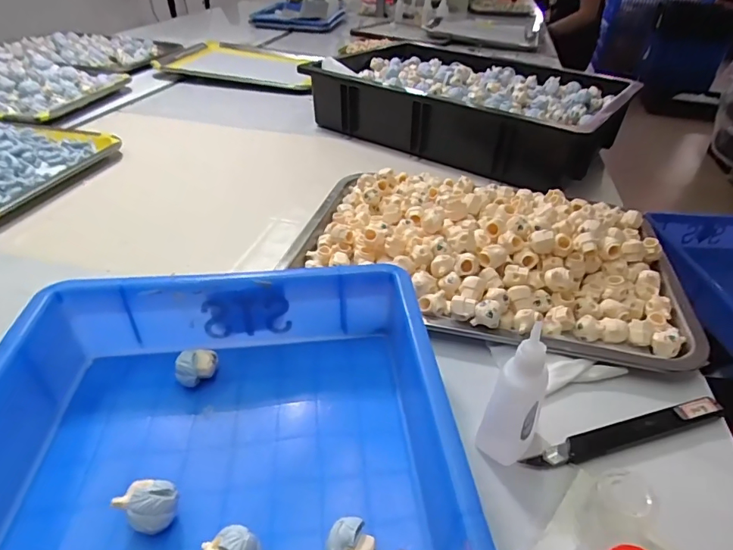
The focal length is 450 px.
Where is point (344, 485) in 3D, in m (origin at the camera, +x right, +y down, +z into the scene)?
(-0.013, 0.121, 0.263)

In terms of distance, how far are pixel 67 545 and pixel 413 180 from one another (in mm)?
429

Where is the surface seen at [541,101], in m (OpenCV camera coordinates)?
(0.243, -0.241, 0.622)

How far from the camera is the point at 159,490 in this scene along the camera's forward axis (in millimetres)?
237

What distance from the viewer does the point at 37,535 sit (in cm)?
24.3

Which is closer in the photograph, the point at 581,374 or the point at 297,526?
the point at 297,526

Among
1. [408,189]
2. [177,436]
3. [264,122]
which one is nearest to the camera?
[177,436]

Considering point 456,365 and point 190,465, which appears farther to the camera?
point 456,365

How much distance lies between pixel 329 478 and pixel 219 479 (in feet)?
0.203

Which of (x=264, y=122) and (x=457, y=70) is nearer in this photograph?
(x=457, y=70)

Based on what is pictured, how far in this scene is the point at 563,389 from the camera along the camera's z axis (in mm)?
322

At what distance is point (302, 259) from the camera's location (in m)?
0.438

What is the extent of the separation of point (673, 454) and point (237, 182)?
0.687m

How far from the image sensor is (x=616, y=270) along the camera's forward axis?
388 millimetres

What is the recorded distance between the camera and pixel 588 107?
61.7 centimetres

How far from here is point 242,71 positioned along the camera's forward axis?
1099mm

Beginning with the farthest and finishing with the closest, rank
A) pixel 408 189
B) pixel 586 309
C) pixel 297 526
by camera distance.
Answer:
1. pixel 408 189
2. pixel 586 309
3. pixel 297 526

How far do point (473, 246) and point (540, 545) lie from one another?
0.228m

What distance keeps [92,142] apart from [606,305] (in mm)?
663

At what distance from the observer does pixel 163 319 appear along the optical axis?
0.330m

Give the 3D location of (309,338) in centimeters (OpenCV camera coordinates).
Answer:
(-4.4, 4.9, 35.4)

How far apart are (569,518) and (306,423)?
0.160 metres

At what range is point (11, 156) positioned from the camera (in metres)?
0.573
